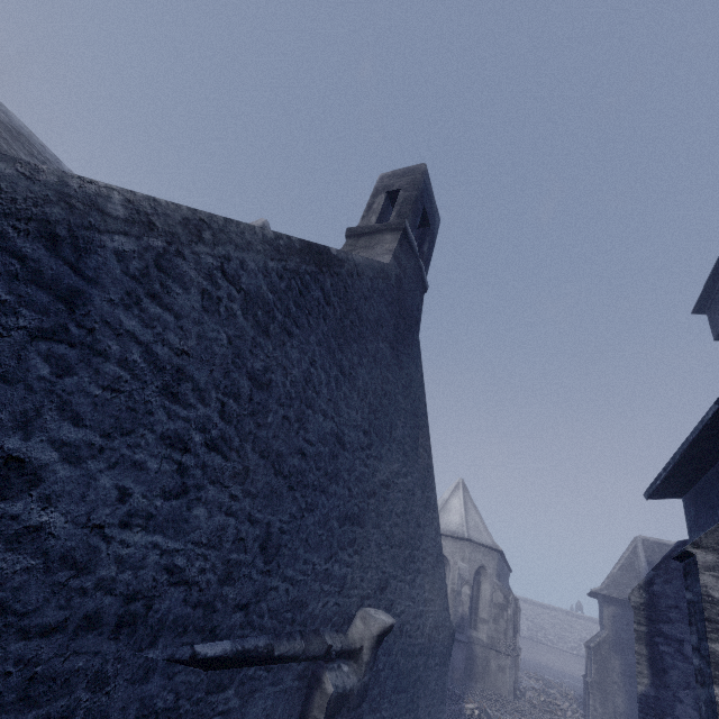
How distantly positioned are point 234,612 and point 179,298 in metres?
2.71

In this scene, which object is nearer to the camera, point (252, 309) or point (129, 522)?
point (129, 522)

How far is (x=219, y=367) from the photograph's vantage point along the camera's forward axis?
9.36ft

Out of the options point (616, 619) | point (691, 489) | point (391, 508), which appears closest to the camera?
point (391, 508)

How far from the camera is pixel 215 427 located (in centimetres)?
283

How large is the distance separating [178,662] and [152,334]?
2.39 meters

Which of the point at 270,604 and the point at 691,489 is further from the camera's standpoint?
the point at 691,489

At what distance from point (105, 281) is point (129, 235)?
333 millimetres

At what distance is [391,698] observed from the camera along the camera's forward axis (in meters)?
6.14

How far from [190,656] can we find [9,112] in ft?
31.3

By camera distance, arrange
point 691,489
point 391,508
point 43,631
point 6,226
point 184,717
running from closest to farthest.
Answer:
1. point 6,226
2. point 43,631
3. point 184,717
4. point 391,508
5. point 691,489

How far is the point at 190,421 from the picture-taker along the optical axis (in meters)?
2.62

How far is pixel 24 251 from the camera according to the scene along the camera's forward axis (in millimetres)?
1726

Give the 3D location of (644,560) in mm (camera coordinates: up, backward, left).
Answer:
(-13806, -24750, -19607)

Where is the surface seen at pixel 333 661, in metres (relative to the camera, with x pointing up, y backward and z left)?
(-3.82, -4.55, 0.33)

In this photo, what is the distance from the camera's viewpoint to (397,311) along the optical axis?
659cm

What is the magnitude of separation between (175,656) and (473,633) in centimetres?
2518

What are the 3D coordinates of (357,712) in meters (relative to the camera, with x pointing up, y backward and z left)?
(-4.62, -4.70, 0.02)

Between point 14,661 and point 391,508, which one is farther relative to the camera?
point 391,508

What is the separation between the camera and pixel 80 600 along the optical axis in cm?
202

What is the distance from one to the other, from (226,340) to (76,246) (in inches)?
45.9

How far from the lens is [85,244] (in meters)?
1.96

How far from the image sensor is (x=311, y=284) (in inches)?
158
